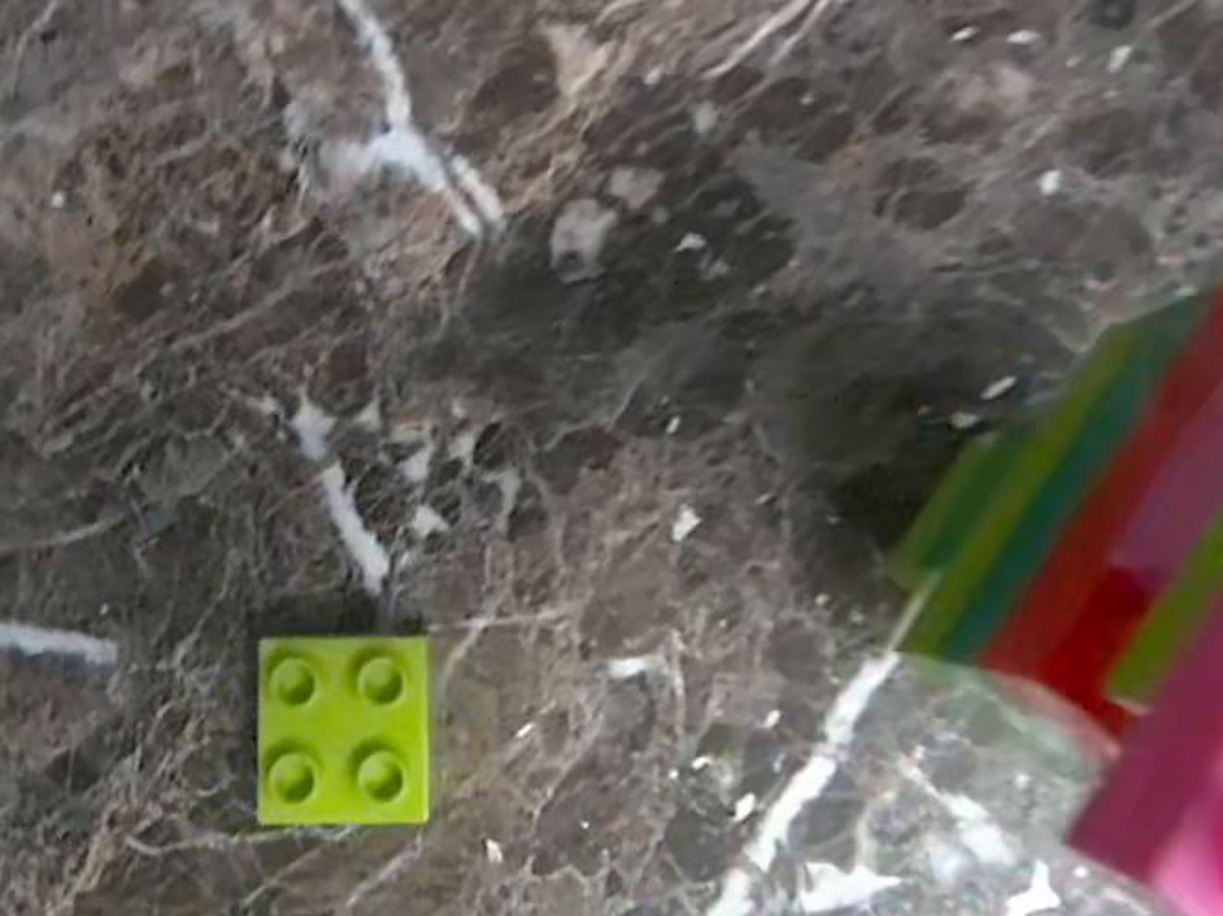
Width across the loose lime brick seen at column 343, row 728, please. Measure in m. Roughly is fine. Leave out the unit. 0.03
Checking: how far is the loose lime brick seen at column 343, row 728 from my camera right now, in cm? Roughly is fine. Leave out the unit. 23
